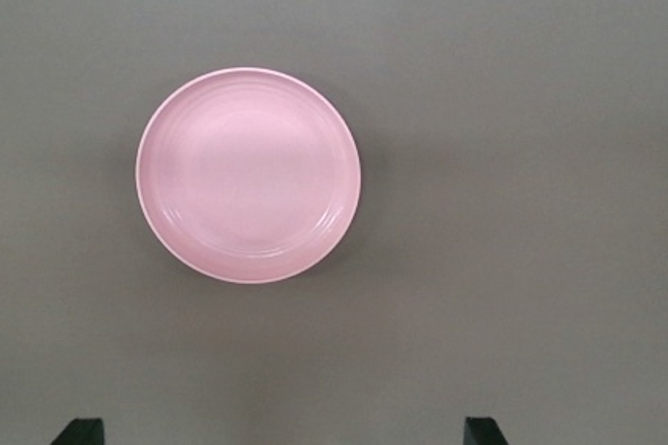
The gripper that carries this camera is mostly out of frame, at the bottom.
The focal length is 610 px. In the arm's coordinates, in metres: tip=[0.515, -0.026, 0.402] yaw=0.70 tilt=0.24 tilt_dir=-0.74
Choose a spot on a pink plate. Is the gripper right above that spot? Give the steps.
Pink plate: pixel (248, 171)
Spot straight below the gripper: (297, 125)
Offset right in the image ≈ -0.047 m
Offset up in the image ≈ -0.042 m
Image right, in the arm's axes = (cos(yaw), sin(yaw)) = (cos(0.70), sin(0.70)) = (0.765, 0.644)
Image up, in the arm's axes = (-sin(yaw), cos(yaw)) = (-0.644, 0.765)
Move = offset right * image right + offset up * image up = -0.047 * (0.765, 0.644) + (-0.042) * (-0.644, 0.765) = (-0.009, -0.062) m
New position = tip + move = (0.515, -0.026) + (-0.009, -0.062) = (0.506, -0.088) m
Distance to move = sqrt((-0.009)^2 + (-0.062)^2) = 0.063 m
Lined up (within 0.02 m)? 0.063 >= 0.02, so no
